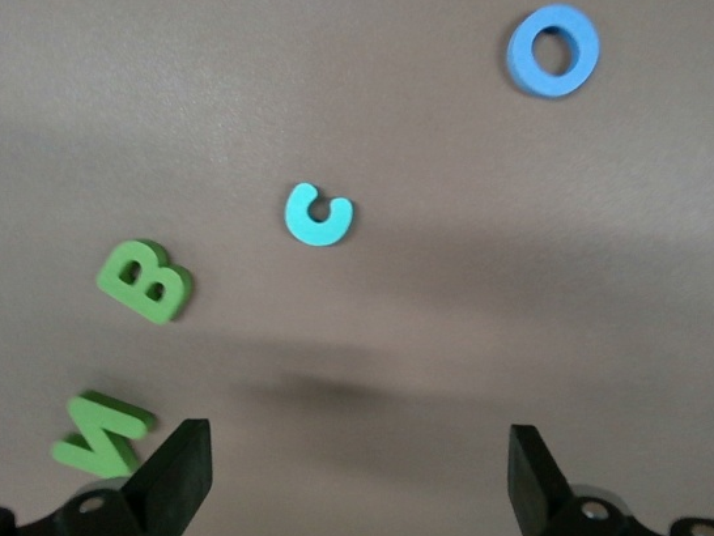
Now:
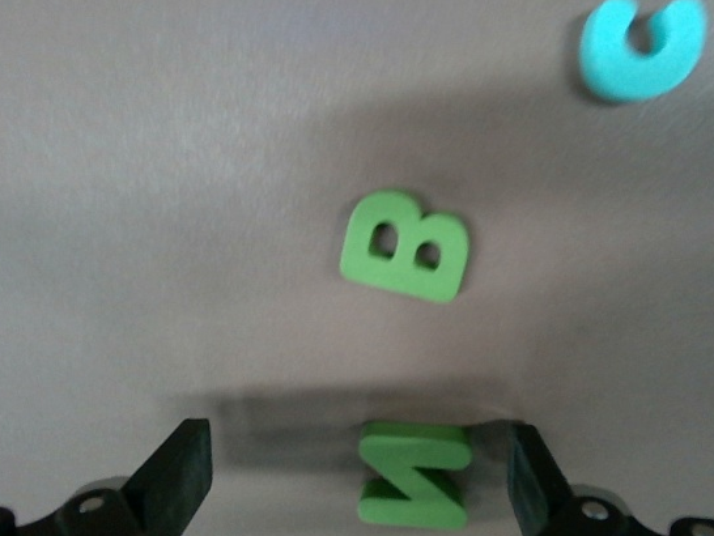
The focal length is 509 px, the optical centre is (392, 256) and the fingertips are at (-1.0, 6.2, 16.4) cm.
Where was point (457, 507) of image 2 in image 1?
[123, 466]
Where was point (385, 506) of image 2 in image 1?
[77, 452]
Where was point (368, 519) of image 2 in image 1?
[59, 458]
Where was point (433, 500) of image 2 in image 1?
[109, 456]
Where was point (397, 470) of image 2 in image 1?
[90, 428]
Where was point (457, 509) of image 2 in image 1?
[123, 467]
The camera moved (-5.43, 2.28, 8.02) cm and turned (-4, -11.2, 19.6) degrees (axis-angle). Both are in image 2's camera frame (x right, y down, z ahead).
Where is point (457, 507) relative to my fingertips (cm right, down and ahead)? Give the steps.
In image 1: (123, 466)
Lens distortion: small
With the camera's turn undone = (123, 466) rotated by (4, 11.2, -19.6) degrees = (314, 469)
Disparity in x = 314 − 457 = -143 px
Pixels from centre = 314 − 392 = -78 px
Depth = (focal length × move right − pixels from centre × move ahead) ÷ disparity = (509 × (-5.43) − (-78) × 8.02) ÷ (-143) = (-2763.87 − (-625.56)) ÷ (-143) = -2138.31 ÷ (-143) = 15.0 cm
Right of the camera = (x − centre x) × depth ÷ focal length = (457 − 392) × 15.0 ÷ 509 = 1.9 cm
Down from the camera = (y − centre y) × depth ÷ focal length = (507 − 256) × 15.0 ÷ 509 = 7.4 cm
From the fingertips = (right, down, depth) − fingertips = (1.9, 7.4, 15.0) − (-1.0, 6.2, 16.4) = (2.9, 1.2, -1.4) cm
Between the fingers? maybe
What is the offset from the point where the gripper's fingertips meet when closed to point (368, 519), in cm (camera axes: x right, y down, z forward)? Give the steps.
In image 1: (59, 458)
Lens distortion: small
With the camera's turn undone = (59, 458) rotated by (4, 11.2, -19.6) degrees = (260, 476)
Disparity in x = 260 − 368 = -108 px
Pixels from centre = 260 − 392 = -132 px
Depth = (focal length × move right − pixels from centre × move ahead) ÷ disparity = (509 × (-5.43) − (-132) × 8.02) ÷ (-108) = (-2763.87 − (-1058.64)) ÷ (-108) = -1705.23 ÷ (-108) = 15.8 cm
Right of the camera = (x − centre x) × depth ÷ focal length = (368 − 392) × 15.8 ÷ 509 = -0.7 cm
Down from the camera = (y − centre y) × depth ÷ focal length = (519 − 256) × 15.8 ÷ 509 = 8.2 cm
From the fingertips = (right, down, depth) − fingertips = (-0.7, 8.2, 15.8) − (-1.0, 6.2, 16.4) = (0.3, 2.0, -0.6) cm
Between the fingers? no
